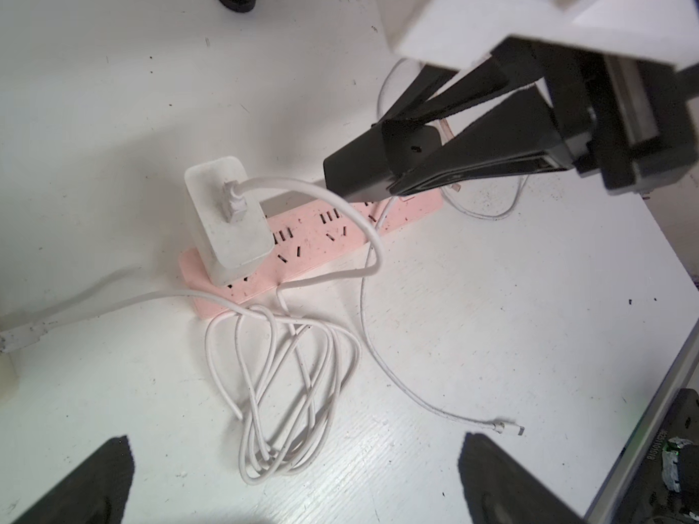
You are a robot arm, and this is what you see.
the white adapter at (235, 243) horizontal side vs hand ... left
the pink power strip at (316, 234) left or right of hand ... right
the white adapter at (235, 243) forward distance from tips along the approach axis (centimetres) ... 9.5
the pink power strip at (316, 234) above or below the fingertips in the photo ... above
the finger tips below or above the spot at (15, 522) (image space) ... above
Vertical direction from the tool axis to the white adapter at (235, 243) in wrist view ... up
